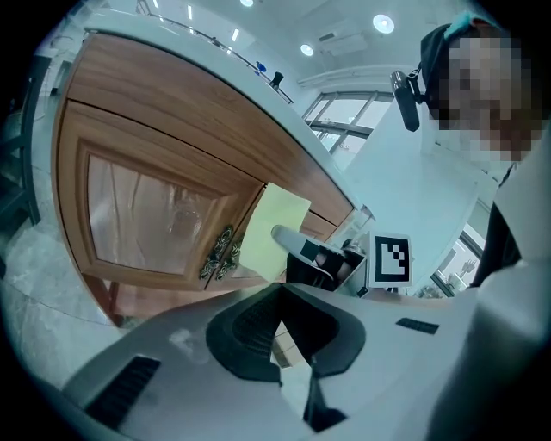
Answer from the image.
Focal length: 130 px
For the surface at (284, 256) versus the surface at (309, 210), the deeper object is the surface at (309, 210).
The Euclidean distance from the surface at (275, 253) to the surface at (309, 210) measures 11.7 cm.
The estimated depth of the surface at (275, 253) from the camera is 19.5 cm.
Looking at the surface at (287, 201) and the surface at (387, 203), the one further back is the surface at (387, 203).
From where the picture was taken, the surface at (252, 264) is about 20.0 cm away.
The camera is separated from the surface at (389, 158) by 187.7 cm.
